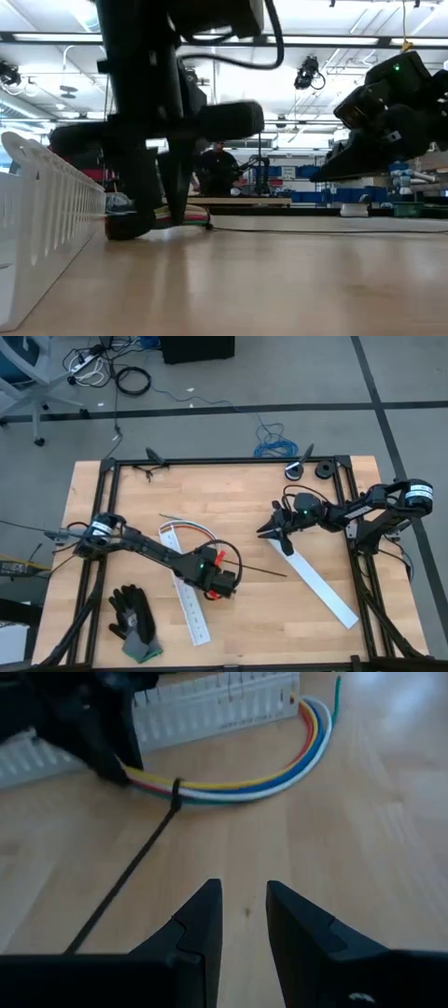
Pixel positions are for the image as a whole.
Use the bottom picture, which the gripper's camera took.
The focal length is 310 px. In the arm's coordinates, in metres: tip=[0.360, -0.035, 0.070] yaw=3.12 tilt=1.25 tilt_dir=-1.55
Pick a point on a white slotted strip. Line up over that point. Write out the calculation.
White slotted strip: pixel (218, 709)
Where the gripper would land: (245, 983)
Gap right in the picture ≈ -0.004 m
Gap up in the picture ≈ 0.273 m
Picture right, in the arm's axes = (cos(yaw), sin(yaw)) = (cos(3.12), sin(3.12)) = (-1.000, 0.022)
Picture up, in the arm's axes = (-sin(yaw), cos(yaw)) = (-0.022, -1.000)
Move = gap right × picture right + gap up × picture up = -0.004 × (-1.000, 0.022) + 0.273 × (-0.022, -1.000) = (-0.002, -0.273) m
Goal = tip + move = (0.360, -0.035) + (-0.002, -0.273) = (0.358, -0.308) m
Distance to move = √((-0.002)² + (-0.273)²) = 0.273 m
Lined up to begin with (within 0.02 m)? 0.273 ≥ 0.02, so no
